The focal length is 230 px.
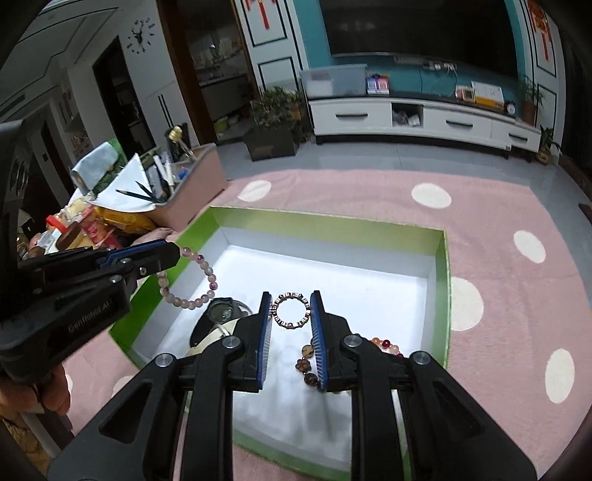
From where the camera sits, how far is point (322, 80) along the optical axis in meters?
1.334

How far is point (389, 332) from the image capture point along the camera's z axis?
190 millimetres

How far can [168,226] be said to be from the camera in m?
0.397

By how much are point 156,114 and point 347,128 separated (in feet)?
7.592

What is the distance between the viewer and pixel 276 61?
4.940ft

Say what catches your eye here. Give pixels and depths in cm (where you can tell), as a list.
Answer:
- small metal link bracelet [290,310]
- watch [221,315]: 22.2 cm

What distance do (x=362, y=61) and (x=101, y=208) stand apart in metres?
1.946

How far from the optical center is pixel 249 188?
1.462 feet

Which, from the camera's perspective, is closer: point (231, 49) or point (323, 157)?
point (323, 157)

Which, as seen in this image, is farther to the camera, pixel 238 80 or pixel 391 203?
pixel 238 80

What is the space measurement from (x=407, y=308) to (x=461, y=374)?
93 mm

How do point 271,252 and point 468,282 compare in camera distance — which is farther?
point 271,252

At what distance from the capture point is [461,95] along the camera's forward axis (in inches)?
45.88

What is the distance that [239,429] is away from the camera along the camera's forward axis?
0.482ft

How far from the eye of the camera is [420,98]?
3.908 ft

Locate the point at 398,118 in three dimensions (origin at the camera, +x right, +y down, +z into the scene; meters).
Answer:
(0.783, -0.907, 1.385)

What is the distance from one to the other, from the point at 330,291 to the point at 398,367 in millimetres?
173

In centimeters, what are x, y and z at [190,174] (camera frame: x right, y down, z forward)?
(-19.3, -12.4, 38.6)
